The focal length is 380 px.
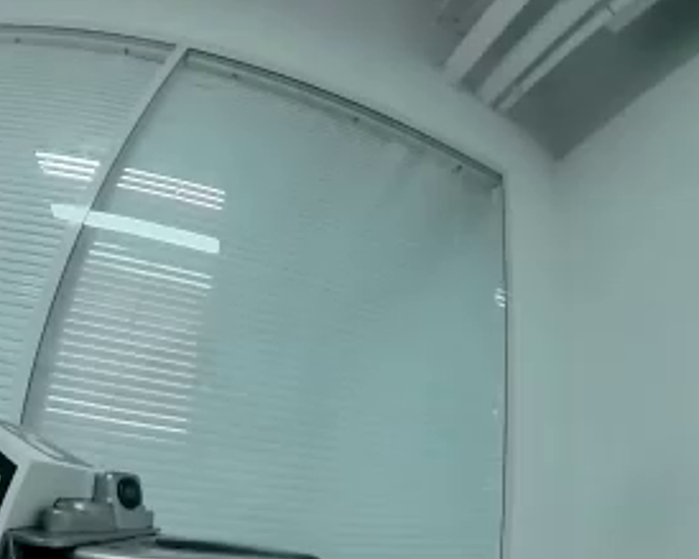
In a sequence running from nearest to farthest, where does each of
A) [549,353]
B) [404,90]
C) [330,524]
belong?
1. [330,524]
2. [549,353]
3. [404,90]

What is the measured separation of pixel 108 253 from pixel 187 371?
0.989ft

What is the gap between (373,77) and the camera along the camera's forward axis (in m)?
1.30

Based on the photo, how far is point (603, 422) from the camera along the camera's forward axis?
2.871 feet

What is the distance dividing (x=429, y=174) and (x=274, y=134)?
17.92 inches

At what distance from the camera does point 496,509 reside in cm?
78.3

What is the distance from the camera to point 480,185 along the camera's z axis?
1277 mm

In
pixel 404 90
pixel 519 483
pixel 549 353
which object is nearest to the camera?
pixel 519 483

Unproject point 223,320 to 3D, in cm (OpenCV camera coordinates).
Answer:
(-25.8, 7.4, 80.2)

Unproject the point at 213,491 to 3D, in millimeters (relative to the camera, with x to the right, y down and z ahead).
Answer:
(-269, 370, 640)

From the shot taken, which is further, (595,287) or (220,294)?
(595,287)

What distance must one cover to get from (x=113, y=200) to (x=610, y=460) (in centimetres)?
136.5

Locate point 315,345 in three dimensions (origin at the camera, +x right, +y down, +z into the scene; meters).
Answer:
(-0.076, 0.138, 0.838)

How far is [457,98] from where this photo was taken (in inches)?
55.94

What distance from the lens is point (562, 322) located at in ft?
3.65

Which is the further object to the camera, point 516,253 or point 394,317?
point 516,253

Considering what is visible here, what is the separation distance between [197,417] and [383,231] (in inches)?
25.00

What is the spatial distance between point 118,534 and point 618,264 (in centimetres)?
129.1

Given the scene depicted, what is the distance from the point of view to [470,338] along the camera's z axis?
3.227 ft

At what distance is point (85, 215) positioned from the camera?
2.604 feet

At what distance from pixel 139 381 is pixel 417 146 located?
39.40 inches

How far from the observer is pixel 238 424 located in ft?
2.34

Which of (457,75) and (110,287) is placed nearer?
(110,287)
